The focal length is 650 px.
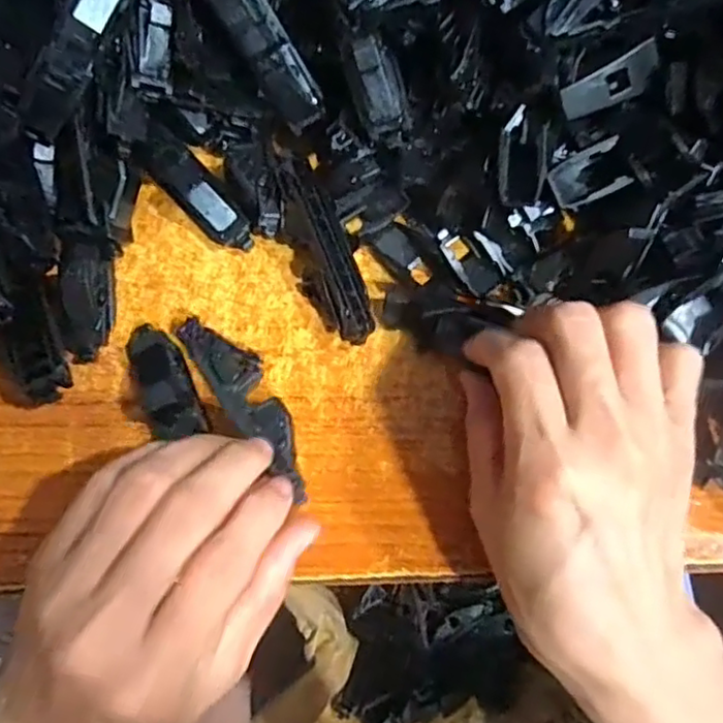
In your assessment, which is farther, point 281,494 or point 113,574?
point 281,494

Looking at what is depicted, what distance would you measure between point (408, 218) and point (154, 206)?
111 millimetres

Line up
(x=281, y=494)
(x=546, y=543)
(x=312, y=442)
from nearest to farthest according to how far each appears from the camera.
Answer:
(x=546, y=543)
(x=281, y=494)
(x=312, y=442)

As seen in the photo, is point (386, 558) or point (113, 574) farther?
point (386, 558)

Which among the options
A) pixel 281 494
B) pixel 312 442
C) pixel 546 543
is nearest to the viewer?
pixel 546 543

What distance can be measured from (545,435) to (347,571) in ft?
0.342

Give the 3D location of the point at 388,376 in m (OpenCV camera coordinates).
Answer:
(0.012, 0.006, 0.266)

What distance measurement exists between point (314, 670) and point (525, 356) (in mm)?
457

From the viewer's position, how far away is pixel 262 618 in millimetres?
232

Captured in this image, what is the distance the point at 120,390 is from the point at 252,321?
0.059m

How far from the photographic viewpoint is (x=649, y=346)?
0.653 ft

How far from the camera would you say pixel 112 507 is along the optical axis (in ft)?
0.678

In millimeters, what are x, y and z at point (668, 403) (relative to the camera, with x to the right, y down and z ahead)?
(97, 13, 201)

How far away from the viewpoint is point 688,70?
227mm

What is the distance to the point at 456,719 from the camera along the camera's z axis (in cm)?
62.2

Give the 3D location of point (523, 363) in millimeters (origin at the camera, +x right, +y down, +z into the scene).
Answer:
(51, 0, 200)

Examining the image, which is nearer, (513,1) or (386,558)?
(513,1)

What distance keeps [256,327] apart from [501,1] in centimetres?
15.4

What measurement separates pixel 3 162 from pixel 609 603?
0.262 metres

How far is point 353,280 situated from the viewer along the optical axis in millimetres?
265

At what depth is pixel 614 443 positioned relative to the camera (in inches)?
7.22

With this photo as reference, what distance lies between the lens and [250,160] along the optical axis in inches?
10.44

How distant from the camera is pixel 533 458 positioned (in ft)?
0.611
